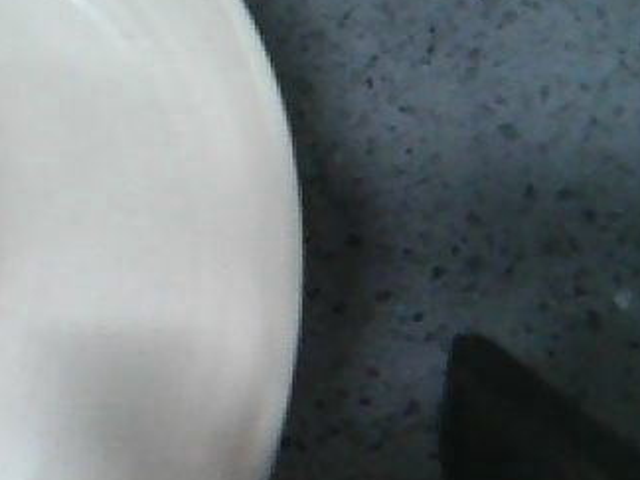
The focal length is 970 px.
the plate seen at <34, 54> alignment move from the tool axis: Left 32 mm, up 23 mm
